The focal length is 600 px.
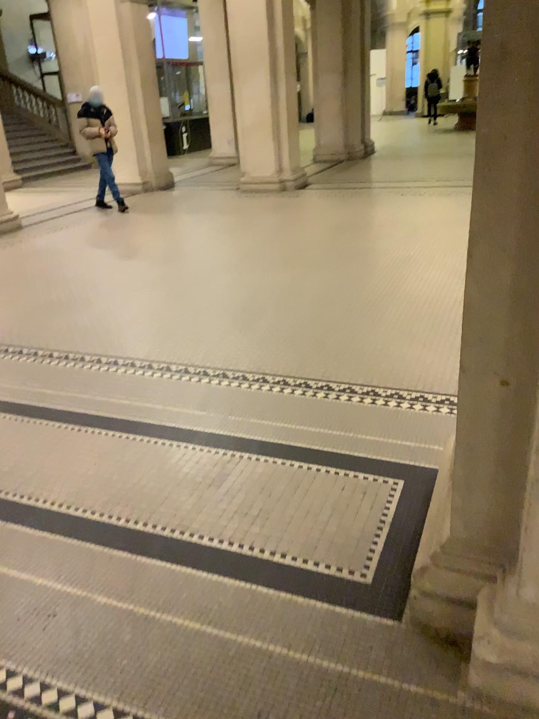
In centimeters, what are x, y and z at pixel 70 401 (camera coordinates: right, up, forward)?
(-109, -27, 328)

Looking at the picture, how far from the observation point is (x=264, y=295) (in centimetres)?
471

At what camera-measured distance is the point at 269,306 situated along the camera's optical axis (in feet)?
14.7

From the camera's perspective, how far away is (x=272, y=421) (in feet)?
9.61

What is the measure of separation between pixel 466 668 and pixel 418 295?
3155mm

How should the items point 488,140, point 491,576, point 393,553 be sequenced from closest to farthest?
point 488,140, point 491,576, point 393,553

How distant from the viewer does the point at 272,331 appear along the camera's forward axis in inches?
158

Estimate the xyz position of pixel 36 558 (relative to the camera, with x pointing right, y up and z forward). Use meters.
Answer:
(-0.83, -0.74, 2.13)

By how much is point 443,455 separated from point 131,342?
230cm

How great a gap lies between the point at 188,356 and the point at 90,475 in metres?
1.25

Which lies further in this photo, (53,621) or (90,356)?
(90,356)

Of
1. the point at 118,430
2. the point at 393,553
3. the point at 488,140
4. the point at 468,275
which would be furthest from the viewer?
the point at 118,430

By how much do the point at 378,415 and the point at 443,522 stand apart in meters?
1.13

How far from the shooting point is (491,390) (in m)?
1.46

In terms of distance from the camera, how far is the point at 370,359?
11.5 feet

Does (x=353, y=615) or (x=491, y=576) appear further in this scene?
(x=353, y=615)

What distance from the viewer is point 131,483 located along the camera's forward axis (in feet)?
8.27

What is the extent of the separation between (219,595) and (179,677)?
30 centimetres

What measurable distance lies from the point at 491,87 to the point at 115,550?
1848 millimetres

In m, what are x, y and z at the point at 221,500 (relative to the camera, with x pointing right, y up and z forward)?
(-0.18, -0.59, 2.37)

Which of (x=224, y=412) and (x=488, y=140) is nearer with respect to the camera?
(x=488, y=140)

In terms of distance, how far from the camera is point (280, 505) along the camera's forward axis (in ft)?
7.60

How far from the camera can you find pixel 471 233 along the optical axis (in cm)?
137
